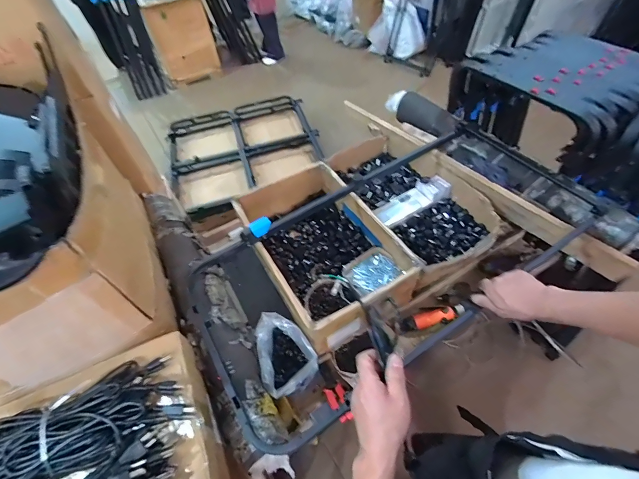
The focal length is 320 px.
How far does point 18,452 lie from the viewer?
54.3cm

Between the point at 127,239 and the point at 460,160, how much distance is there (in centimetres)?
102.7

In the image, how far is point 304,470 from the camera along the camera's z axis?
4.054 ft

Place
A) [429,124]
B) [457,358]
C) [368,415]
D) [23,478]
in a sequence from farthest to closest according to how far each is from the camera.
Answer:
[457,358], [429,124], [23,478], [368,415]

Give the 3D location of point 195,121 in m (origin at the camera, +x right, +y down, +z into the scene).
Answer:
(-0.994, -0.948, 2.584)

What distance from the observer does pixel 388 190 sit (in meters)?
1.210

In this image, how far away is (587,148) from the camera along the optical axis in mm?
929

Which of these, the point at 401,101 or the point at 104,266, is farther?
the point at 401,101

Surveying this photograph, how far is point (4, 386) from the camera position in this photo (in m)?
0.588

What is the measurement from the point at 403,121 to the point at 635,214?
0.842 metres

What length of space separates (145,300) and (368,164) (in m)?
0.934

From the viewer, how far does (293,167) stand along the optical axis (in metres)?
2.325

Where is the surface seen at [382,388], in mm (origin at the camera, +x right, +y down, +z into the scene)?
(93, 220, 477)

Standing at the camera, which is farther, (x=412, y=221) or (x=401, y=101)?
(x=401, y=101)

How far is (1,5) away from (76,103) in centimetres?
24.0

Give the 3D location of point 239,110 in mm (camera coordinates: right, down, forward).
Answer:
(-637, -1028, 2575)

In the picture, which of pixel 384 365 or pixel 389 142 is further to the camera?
pixel 389 142

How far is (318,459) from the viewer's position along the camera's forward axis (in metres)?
1.250

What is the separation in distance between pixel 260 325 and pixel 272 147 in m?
1.822

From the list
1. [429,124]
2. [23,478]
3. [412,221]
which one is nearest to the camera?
[23,478]

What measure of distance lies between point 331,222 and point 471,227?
46.2cm

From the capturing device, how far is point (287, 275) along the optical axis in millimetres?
1028

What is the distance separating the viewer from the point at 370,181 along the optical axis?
1.250 meters
